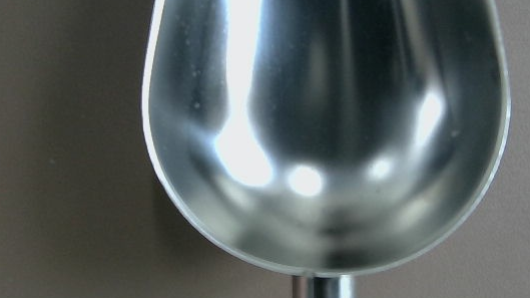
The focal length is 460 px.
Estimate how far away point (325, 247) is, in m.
0.120
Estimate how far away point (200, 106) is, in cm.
13.1
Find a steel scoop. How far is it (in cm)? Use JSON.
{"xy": [327, 88], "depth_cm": 13.9}
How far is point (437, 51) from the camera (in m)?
0.137
